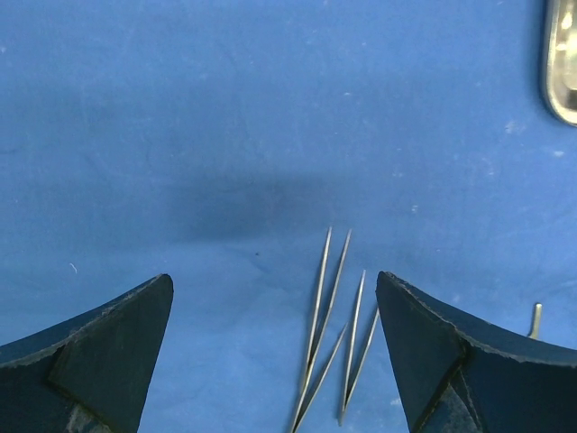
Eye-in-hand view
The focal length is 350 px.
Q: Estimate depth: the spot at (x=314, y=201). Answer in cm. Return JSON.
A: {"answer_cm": 20.8}
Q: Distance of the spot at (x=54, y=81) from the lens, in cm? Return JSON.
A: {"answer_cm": 17.3}
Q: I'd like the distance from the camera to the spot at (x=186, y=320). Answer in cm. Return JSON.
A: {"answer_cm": 22.4}
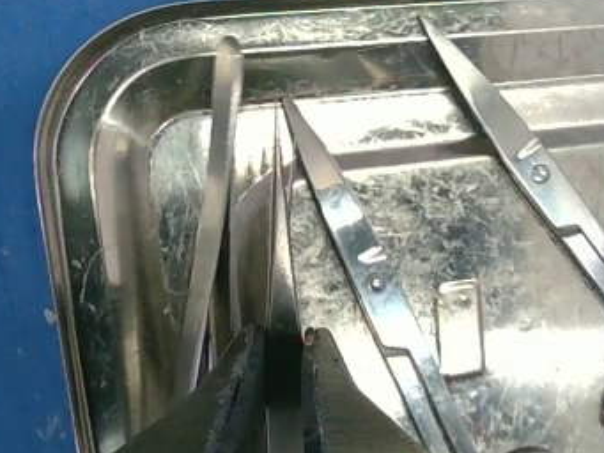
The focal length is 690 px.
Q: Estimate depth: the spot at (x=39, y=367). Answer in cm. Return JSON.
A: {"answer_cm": 15.4}
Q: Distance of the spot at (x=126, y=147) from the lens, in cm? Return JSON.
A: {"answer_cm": 14.9}
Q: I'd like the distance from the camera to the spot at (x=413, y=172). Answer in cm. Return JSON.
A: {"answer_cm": 16.5}
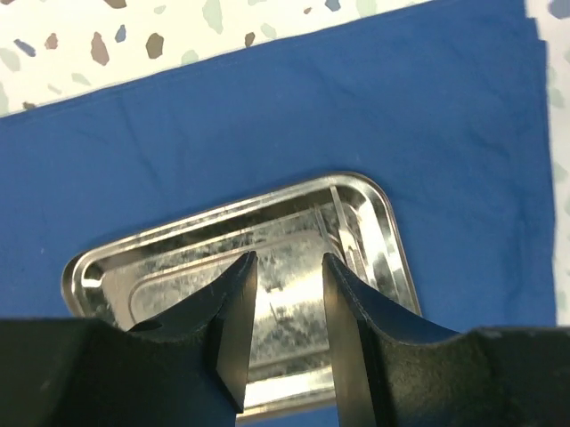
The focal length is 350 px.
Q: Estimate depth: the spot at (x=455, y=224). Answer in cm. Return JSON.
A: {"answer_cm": 23.2}
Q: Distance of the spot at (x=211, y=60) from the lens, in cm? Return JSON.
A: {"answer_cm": 22.6}
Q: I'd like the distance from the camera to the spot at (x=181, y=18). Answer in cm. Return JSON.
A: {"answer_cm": 22.5}
